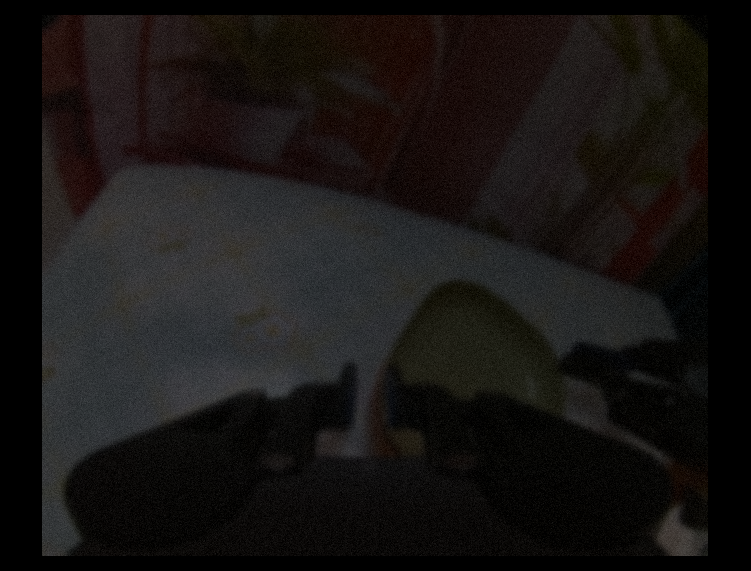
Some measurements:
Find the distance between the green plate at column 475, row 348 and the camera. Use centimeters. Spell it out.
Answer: twenty-two centimetres
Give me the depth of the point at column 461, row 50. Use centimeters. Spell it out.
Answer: twenty-five centimetres
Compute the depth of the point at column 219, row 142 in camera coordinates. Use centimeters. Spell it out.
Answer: thirty-seven centimetres
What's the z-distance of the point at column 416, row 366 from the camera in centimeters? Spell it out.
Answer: twenty centimetres
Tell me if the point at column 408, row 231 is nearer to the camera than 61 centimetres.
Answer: yes
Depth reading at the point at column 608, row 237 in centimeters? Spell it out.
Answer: forty centimetres
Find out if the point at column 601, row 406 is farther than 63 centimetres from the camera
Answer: no
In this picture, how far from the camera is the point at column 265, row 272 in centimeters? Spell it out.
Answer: twenty-five centimetres
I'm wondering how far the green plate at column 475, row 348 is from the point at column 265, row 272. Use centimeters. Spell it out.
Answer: eighteen centimetres
